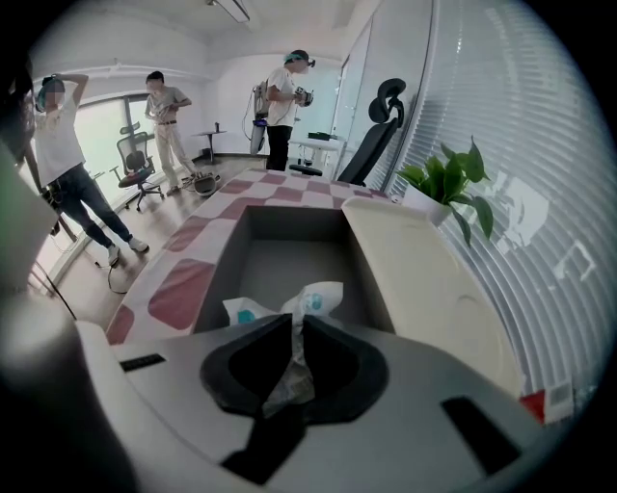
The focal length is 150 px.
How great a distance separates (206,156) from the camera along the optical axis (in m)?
3.260

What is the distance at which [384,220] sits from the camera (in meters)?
0.157

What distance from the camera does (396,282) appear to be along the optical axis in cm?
10.3

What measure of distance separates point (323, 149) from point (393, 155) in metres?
0.908

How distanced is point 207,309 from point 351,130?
1.864 m

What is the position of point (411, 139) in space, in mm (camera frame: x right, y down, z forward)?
(486, -473, 471)

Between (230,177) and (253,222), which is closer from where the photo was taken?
(253,222)

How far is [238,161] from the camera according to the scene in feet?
10.293

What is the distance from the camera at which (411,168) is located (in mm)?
216

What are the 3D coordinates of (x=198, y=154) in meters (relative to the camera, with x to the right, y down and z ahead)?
(-2.735, -2.399, 2.990)

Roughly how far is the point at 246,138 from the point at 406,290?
4.183 metres

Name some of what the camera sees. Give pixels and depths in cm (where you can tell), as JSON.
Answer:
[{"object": "crumpled white wrapper", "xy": [310, 303]}, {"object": "open grey box", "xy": [234, 252], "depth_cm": 13.5}]

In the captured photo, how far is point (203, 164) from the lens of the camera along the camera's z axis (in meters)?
2.889

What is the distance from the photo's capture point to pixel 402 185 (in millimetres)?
541

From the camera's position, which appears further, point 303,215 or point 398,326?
point 303,215

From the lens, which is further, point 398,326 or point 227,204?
point 227,204

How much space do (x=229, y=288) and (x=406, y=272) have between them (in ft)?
0.518

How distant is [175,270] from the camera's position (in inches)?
5.80
